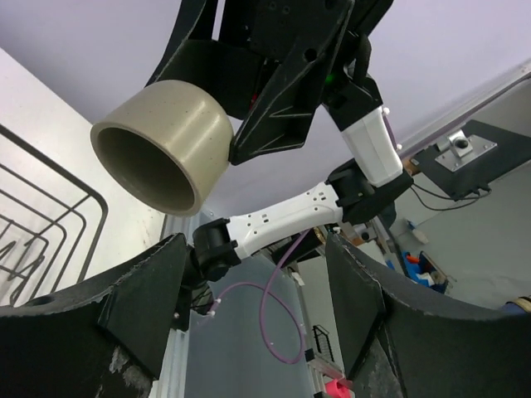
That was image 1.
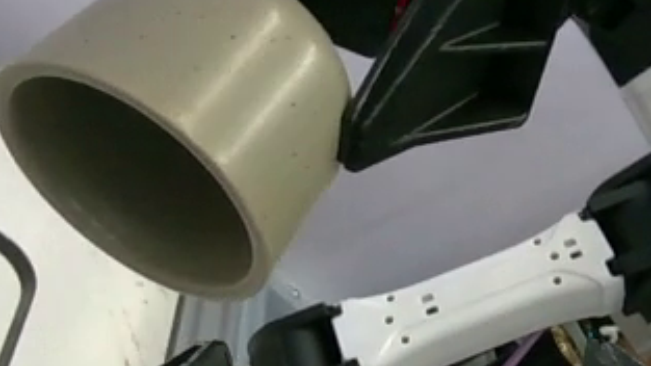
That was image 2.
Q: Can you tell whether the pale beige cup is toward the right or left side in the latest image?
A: left
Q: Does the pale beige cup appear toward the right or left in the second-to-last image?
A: left
